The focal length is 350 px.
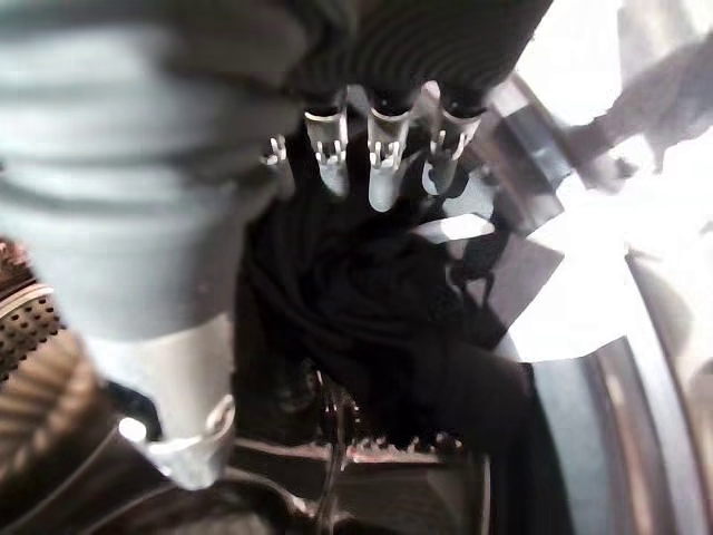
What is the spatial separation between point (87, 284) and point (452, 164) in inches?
5.52

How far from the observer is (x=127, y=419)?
0.255ft

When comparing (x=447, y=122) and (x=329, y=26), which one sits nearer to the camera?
(x=329, y=26)

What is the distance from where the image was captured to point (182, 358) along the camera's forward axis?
7.2 centimetres

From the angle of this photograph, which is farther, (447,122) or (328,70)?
(447,122)

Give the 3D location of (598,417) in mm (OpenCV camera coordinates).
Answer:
(140, 72, 190)

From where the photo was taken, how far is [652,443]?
18.6 cm

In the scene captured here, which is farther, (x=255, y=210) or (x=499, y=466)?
(x=499, y=466)

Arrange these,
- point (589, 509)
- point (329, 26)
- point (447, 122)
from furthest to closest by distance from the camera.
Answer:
1. point (589, 509)
2. point (447, 122)
3. point (329, 26)

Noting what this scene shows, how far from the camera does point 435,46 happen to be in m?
0.07

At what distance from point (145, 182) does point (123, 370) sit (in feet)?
0.14

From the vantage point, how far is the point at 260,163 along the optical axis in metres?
0.06

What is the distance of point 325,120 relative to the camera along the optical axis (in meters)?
0.14

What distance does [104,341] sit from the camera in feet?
0.23

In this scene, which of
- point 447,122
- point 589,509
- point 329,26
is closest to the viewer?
point 329,26

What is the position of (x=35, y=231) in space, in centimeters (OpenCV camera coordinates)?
(-4.6, -0.8, 5.3)

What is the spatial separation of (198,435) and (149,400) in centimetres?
1.5

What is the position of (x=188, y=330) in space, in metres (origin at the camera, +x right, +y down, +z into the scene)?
(-0.030, 0.009, 0.070)

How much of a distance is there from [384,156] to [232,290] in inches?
4.16

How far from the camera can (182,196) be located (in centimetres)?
5.6

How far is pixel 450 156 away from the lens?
0.15 metres

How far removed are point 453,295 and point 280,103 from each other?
19.1 centimetres

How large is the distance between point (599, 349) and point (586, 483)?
71 mm
